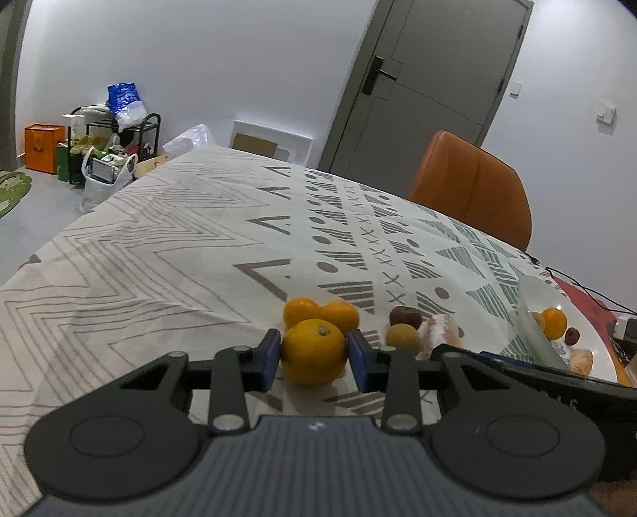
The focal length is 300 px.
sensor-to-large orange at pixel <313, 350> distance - 0.131 metres
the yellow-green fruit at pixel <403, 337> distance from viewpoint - 0.192 metres
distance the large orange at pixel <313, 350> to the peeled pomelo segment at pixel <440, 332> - 0.125 metres
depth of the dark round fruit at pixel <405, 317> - 0.213 metres
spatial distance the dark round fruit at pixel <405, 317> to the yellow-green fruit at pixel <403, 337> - 0.024 metres
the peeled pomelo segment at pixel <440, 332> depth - 0.210 metres
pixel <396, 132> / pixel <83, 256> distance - 1.658 metres
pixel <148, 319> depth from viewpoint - 0.156 metres
